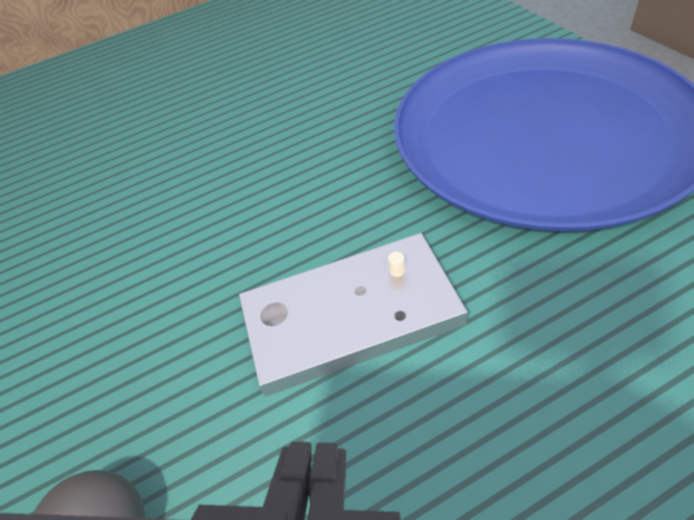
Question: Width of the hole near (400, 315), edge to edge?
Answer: 0.3 in.

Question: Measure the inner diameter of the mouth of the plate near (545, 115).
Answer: 10.1 in.

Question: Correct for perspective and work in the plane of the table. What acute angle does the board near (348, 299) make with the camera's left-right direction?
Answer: 18 deg.

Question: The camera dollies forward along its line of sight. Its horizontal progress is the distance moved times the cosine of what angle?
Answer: 50 deg.

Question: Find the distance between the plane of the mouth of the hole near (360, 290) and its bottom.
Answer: 0.2 in.

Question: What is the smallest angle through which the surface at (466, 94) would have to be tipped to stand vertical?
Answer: 90 deg.

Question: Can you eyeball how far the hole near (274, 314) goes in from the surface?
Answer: 0.6 in.

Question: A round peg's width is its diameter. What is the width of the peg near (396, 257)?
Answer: 0.4 in.

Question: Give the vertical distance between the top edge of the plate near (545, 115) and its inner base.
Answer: 0.7 in.

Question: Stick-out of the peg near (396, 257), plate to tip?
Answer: 0.6 in.

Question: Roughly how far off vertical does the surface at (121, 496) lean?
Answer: 27 deg.

